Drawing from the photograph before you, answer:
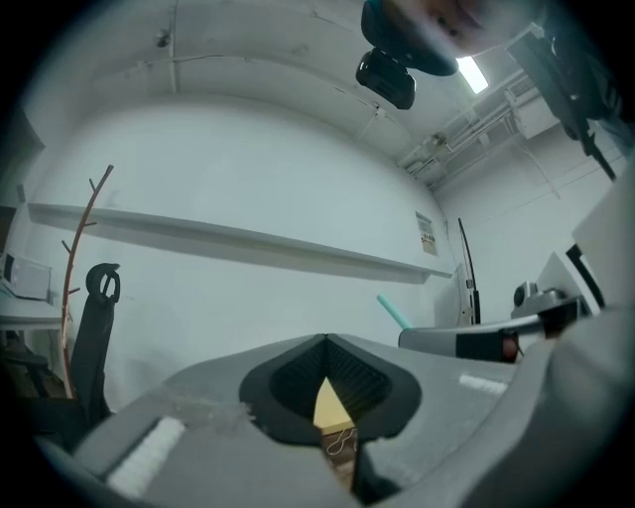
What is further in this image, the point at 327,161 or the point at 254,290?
the point at 327,161

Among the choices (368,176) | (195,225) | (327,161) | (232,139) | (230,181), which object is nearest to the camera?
(195,225)

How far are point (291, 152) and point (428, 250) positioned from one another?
5.794ft

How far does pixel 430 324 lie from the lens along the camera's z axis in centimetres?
132.4

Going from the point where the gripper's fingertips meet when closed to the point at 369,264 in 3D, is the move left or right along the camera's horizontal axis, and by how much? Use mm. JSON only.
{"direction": "right", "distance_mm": 434}

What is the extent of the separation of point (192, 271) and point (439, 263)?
2.332m

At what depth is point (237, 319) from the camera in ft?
2.477

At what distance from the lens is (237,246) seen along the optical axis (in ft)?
2.862

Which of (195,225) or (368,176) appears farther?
(368,176)

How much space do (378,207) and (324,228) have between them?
0.658m

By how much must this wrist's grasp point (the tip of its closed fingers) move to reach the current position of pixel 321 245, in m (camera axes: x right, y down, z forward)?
(0.013, -0.114, 0.844)

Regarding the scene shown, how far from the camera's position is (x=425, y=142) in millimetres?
1380

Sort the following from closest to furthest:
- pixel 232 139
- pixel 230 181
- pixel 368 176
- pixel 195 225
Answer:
pixel 195 225 → pixel 230 181 → pixel 232 139 → pixel 368 176

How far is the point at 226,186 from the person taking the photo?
79.4 cm

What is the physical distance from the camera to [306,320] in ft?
2.990

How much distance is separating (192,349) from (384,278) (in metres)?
1.501

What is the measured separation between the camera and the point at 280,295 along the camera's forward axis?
897 mm

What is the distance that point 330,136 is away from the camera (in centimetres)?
138.9

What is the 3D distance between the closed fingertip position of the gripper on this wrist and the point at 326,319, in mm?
942

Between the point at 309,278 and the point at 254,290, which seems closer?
the point at 254,290

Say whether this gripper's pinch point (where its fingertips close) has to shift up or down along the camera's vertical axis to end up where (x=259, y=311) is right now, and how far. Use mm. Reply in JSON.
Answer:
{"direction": "down", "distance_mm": 278}

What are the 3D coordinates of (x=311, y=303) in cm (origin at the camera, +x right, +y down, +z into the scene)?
(-5.0, 31.9, 95.9)

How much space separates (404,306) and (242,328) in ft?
4.543

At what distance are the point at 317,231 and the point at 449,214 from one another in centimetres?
227.8

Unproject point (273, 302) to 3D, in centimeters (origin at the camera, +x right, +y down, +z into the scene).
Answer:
(-27.6, 28.8, 86.7)

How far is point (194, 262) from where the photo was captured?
0.740 m

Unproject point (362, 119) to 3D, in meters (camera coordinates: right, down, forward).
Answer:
(0.518, -1.598, 1.367)
